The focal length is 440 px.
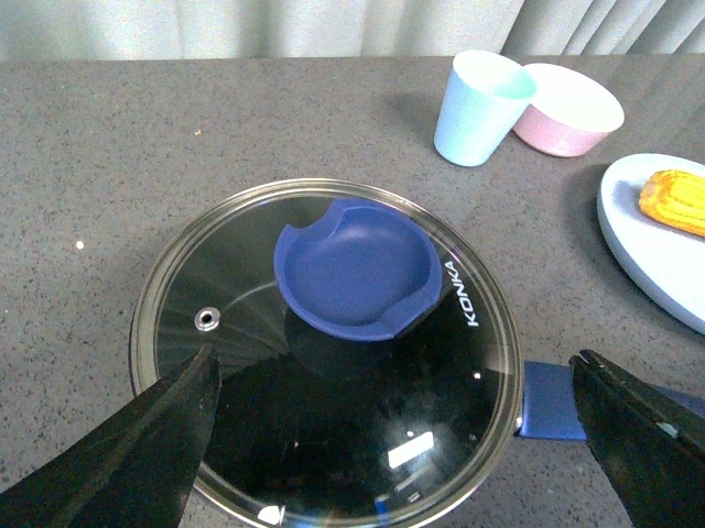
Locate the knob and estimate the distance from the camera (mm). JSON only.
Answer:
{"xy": [355, 265], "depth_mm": 167}

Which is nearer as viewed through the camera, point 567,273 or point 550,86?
point 567,273

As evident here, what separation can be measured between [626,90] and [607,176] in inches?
10.95

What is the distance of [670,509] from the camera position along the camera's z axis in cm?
7.4

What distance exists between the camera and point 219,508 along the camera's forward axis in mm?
145

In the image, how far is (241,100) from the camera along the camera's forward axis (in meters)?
0.416

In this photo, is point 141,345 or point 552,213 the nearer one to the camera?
point 141,345

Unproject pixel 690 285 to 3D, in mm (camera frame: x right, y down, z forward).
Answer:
(284, 12, 365)

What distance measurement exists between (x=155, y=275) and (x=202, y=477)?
0.290 feet

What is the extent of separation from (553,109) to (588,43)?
233 millimetres

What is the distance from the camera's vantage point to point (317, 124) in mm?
416

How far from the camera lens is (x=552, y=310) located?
0.331 meters

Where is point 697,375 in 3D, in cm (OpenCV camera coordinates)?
(25.3, 7.7, 31.8)

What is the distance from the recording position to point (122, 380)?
24.0cm

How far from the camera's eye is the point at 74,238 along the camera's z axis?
289 mm

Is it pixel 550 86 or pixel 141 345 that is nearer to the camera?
pixel 141 345

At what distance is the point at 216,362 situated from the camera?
0.100 m

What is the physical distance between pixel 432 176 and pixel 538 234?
4.18 inches

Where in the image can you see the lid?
(332, 430)
